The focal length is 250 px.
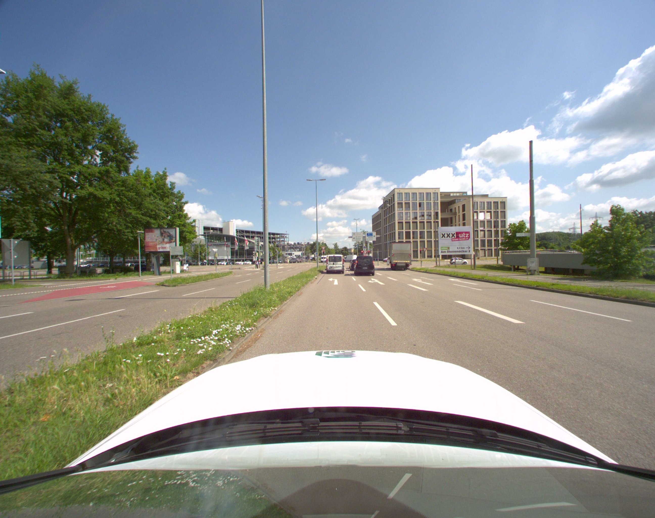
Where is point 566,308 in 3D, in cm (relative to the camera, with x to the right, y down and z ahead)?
(689, 149, 721)

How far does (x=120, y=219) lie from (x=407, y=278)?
30059mm

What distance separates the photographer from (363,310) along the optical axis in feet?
23.3

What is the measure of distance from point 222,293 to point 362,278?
37.4 feet

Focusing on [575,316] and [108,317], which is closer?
[575,316]

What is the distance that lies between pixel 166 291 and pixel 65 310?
5275 millimetres

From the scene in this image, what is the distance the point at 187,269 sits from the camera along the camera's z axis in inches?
1393

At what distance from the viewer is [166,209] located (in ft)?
115

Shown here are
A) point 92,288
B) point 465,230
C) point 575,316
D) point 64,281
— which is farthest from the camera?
point 465,230

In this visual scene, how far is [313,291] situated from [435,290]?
19.1 ft

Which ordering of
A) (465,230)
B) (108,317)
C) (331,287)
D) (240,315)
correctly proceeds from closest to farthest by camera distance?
1. (240,315)
2. (108,317)
3. (331,287)
4. (465,230)

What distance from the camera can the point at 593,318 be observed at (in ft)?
19.8

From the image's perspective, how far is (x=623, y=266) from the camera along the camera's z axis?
1317 centimetres

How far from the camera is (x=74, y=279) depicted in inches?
885

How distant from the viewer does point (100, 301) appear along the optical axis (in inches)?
435

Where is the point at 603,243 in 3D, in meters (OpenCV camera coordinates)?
(15.49, -0.79, 13.97)

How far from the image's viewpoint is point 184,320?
545 cm

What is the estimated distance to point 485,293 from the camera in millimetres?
10557

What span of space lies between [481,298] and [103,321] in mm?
11865

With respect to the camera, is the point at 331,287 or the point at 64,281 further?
the point at 64,281

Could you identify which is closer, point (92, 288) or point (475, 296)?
point (475, 296)

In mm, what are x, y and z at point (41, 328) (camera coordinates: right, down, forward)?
(-7176, 1717, 6054)

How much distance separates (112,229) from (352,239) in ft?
117
